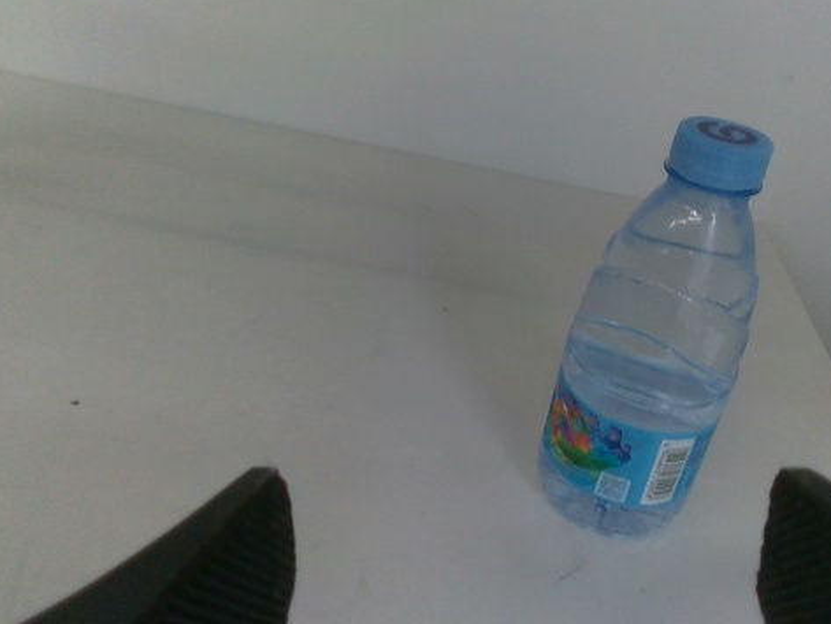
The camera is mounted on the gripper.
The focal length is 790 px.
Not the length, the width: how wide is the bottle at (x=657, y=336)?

5.9 cm

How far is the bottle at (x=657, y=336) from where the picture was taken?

26.6 cm

